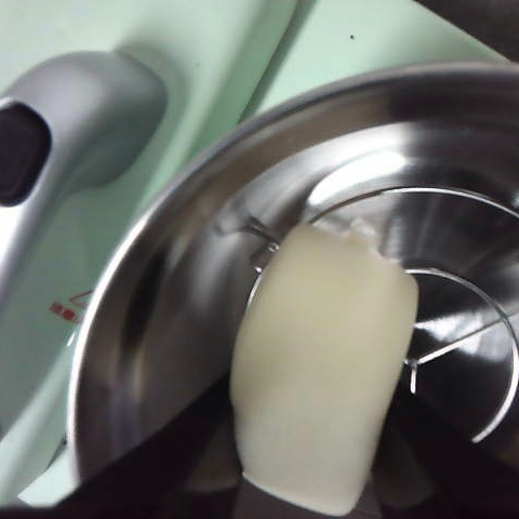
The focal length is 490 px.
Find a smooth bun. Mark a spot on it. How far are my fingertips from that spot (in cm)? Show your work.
Where the fingertips would meet: at (308, 374), depth ≈ 12.3 cm
Smooth bun: at (320, 378), depth ≈ 9.2 cm
Forward = object depth - fingertip depth = 9.2 - 12.3 = -3.1 cm
Right of the fingertips ≈ 0.2 cm
Down from the fingertips ≈ -0.7 cm
Straight-line distance = √(forward² + right² + down²) = √((-3.1)² + 0.2² + (-0.7)²) = 3.2 cm
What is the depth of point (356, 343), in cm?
9.4
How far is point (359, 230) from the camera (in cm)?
10.9
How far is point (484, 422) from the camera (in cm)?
15.1
